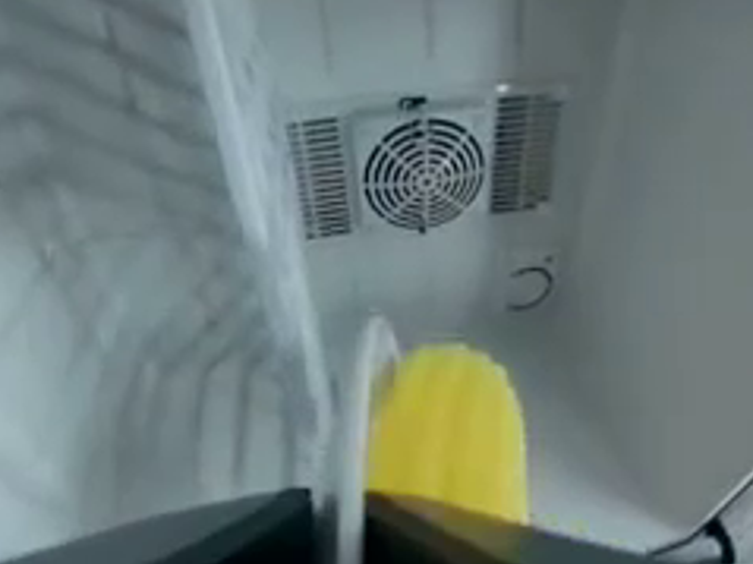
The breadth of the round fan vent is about 8.0 cm.
